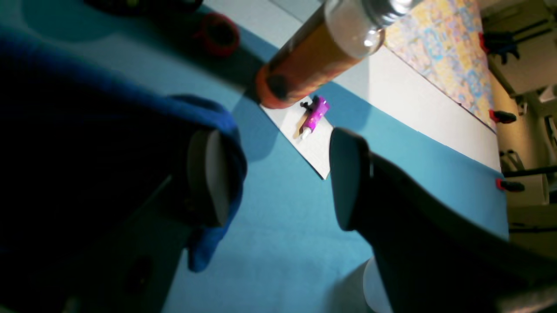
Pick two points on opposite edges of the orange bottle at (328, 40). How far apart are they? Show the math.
Physical span ≈ 6.0 cm
Endpoints: (307, 19), (354, 66)
Span in pixels = √((354 - 307)² + (66 - 19)²) = 66 px
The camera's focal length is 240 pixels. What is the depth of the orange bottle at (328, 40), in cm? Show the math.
Distance = focal length × physical span / span in pixels = 240 × 6.0 / 66 = 21.8 cm
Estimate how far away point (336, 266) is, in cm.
31.8
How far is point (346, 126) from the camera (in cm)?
38.8
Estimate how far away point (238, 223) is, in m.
0.26
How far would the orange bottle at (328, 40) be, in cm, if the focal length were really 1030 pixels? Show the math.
Distance = focal length × physical span / span in pixels = 1030 × 6.0 / 66 = 93.6 cm
